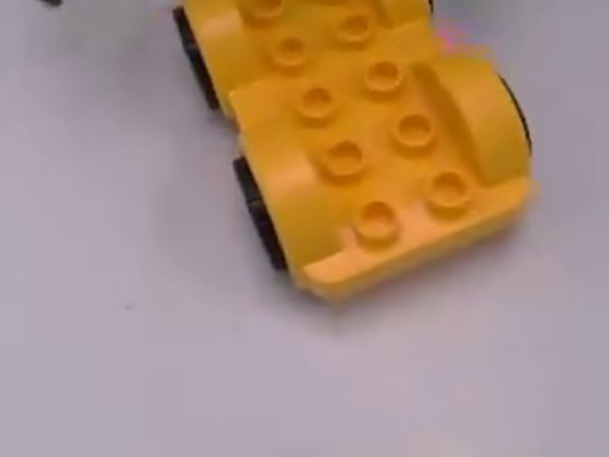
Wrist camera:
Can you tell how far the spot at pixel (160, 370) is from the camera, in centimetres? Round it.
17
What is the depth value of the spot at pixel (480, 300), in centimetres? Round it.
17
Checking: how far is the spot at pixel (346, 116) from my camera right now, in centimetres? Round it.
17
